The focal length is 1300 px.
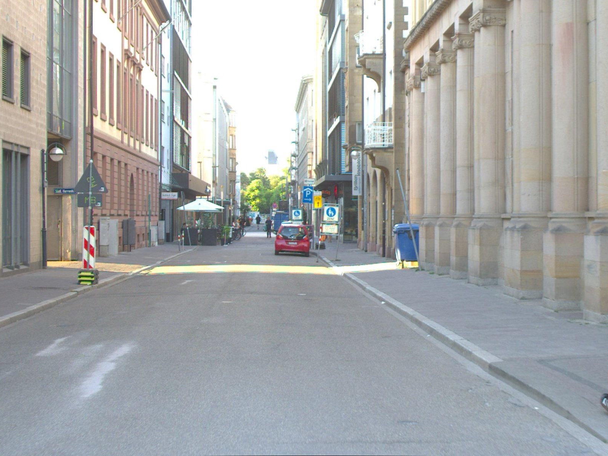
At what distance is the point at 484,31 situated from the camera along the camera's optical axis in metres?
31.6

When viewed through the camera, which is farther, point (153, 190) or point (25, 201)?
point (153, 190)

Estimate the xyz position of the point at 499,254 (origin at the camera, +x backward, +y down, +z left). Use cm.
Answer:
(-2785, 56, -419)

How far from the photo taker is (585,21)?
810 inches

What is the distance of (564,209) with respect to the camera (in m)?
23.0

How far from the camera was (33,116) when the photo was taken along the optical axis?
34911mm

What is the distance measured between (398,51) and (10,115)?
907 inches

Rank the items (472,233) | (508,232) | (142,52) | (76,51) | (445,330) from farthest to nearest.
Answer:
(142,52), (76,51), (472,233), (508,232), (445,330)

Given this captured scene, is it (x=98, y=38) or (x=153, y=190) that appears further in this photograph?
(x=153, y=190)

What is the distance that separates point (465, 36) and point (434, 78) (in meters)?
8.78

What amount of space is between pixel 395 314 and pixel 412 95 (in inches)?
1139

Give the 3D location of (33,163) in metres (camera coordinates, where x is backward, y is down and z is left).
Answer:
(-35.04, -1.72, 7.28)

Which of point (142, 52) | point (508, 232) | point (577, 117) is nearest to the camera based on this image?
point (577, 117)

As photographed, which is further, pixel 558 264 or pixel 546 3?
pixel 546 3

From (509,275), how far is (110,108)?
2600cm

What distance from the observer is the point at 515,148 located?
91.7ft

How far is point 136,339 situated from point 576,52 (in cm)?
897

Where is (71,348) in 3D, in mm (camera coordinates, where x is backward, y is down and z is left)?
(-15276, 1401, 2725)

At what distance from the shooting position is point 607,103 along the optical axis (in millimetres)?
20325

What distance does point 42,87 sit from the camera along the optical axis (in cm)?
3641

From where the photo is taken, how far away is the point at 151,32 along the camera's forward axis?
66.5 meters

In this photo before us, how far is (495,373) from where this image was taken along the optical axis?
12.7 meters

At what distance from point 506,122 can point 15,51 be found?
12.7m
